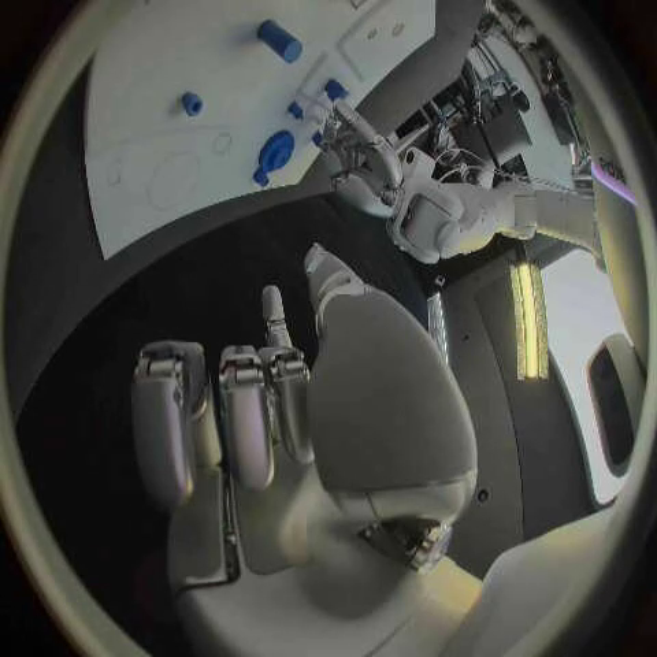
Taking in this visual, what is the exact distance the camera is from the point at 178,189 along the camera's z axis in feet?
0.471

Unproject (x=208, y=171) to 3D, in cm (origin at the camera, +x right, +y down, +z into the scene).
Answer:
(-13.7, -14.8, 16.3)

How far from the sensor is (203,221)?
0.245m

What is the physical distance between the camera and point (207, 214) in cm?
24.3

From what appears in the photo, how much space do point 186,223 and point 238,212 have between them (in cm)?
12.1

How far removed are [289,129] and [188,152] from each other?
15.2 cm

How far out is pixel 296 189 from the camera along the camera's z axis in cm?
42.5

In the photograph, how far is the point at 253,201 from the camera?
32.7cm

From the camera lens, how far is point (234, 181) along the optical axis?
217 mm

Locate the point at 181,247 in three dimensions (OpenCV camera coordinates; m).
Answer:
(-0.227, -0.103, 0.231)

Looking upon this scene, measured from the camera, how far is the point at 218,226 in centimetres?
28.8

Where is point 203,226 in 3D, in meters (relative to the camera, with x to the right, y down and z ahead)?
(-0.203, -0.137, 0.253)

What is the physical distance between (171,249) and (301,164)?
0.911ft

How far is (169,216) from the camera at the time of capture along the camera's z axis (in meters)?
0.160

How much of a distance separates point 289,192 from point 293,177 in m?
0.069

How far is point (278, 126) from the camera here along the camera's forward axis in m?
0.187
